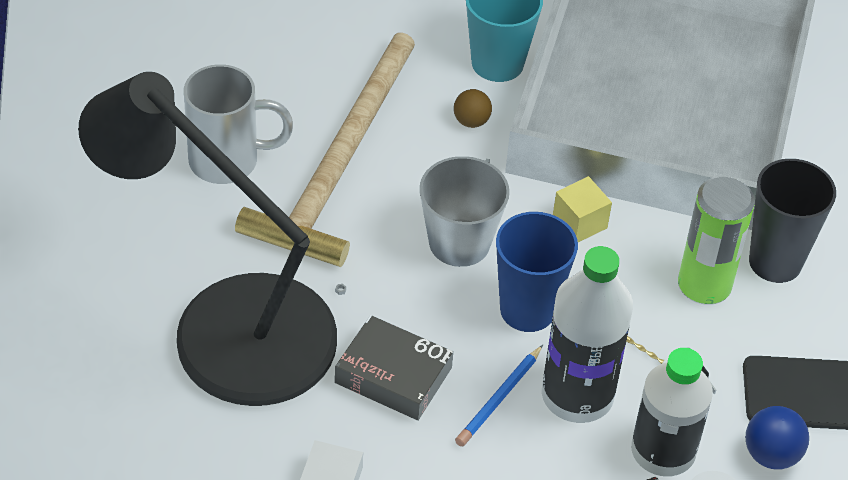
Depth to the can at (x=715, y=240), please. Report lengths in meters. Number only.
1.83
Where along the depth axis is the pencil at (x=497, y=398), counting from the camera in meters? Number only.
1.82
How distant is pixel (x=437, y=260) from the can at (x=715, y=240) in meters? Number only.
0.28
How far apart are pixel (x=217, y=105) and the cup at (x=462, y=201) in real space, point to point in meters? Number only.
0.27
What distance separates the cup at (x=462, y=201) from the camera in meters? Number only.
1.94
